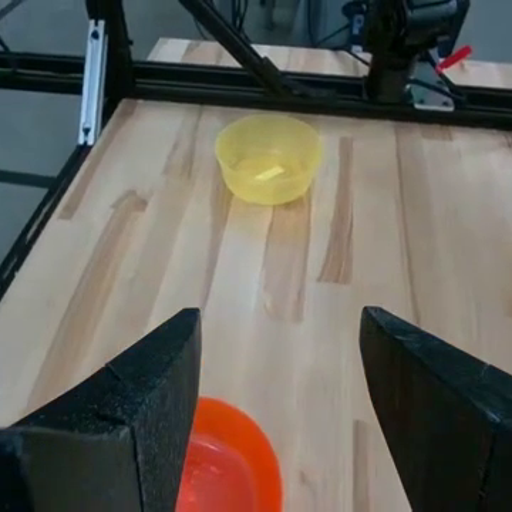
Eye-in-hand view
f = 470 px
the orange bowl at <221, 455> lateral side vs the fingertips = Left
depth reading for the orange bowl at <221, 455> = 33 cm
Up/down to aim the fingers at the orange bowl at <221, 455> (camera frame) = Down
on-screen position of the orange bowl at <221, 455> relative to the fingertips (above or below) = Below
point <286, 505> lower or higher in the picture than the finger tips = Lower
